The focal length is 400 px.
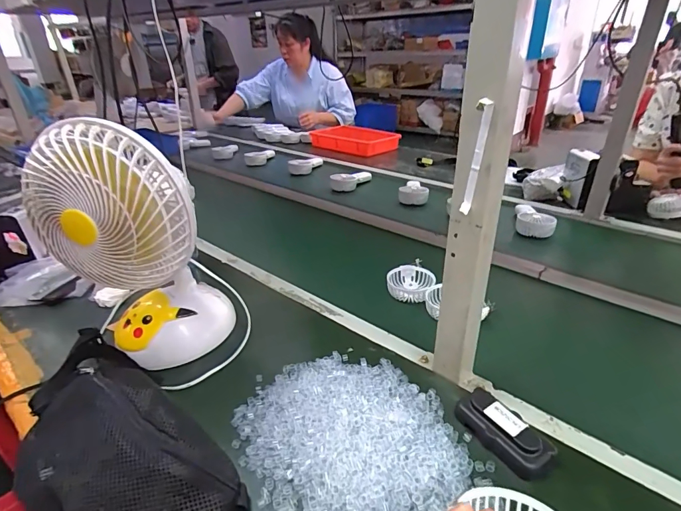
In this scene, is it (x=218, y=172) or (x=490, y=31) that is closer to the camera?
(x=490, y=31)

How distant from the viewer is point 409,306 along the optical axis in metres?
0.740

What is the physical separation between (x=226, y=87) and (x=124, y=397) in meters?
2.598

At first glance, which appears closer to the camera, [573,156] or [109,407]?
[109,407]

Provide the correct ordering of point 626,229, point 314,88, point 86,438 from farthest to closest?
point 314,88 > point 626,229 > point 86,438

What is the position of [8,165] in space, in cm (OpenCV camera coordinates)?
(-124.4, -33.7, 150.6)

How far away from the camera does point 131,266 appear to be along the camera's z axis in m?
0.481

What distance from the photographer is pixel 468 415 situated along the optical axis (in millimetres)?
463

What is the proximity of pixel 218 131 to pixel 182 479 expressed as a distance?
2149 millimetres

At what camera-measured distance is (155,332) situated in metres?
0.573

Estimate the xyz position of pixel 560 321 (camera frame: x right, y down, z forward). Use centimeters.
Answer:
(40.2, 12.1, 73.4)

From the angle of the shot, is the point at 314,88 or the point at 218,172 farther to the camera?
the point at 314,88

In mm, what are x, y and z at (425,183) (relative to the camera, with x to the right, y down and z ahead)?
(273, -230, 1286)

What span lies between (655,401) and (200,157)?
169.9cm

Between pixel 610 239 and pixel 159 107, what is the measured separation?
2411 mm

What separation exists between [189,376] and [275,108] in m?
1.990

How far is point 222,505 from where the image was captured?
37.5 centimetres

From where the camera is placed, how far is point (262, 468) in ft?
1.416

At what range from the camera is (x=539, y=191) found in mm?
1181

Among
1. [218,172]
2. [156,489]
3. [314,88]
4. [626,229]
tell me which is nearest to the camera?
[156,489]

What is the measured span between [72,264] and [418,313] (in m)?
0.533

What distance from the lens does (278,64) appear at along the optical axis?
206.0cm

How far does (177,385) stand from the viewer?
537mm
